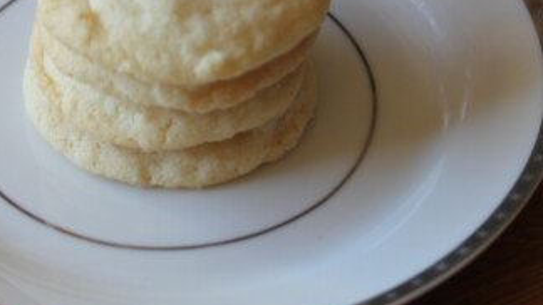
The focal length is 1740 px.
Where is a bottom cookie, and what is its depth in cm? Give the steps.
Position in the image: (171, 161)
Edges: (41, 134), (295, 144)
Apparent span = √((295 - 41)² + (144 - 134)²) = 254 px
True span ≈ 6.1 cm
Depth = focal length · true span / apparent span = 1740 · 6.1 / 254 = 41.8 cm
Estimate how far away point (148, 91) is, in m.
0.396
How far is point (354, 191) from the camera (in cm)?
41.7
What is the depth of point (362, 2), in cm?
47.1
